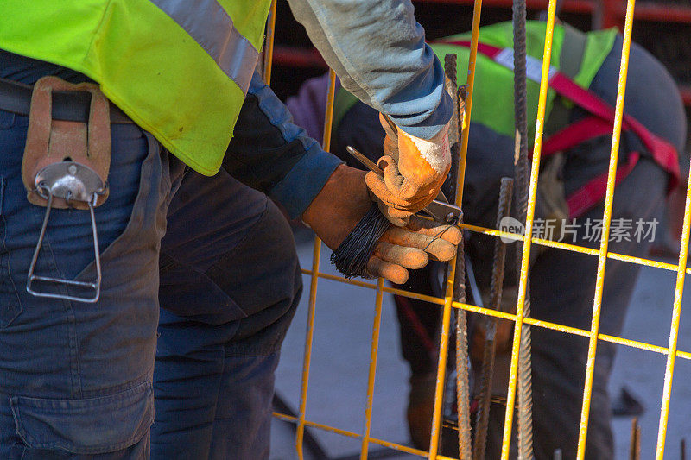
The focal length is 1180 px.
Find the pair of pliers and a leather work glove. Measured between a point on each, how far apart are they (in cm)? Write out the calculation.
Pair of pliers: pixel (431, 209), depth ≈ 151.7 cm
Leather work glove: pixel (392, 242), depth ≈ 151.5 cm
Offset across the image ≈ 6.6 cm
Depth offset = 151.7 − 151.5 = 0.2 cm
Distance = √(offset across the image² + depth offset²) = √(6.6² + 0.2²) = 6.6 cm
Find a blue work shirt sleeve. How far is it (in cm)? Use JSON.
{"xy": [276, 152], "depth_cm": 152.3}
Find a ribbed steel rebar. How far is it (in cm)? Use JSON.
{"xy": [461, 268], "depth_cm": 160.6}
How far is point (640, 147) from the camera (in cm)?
212.2
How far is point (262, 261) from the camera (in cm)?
160.3
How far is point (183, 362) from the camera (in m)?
1.600
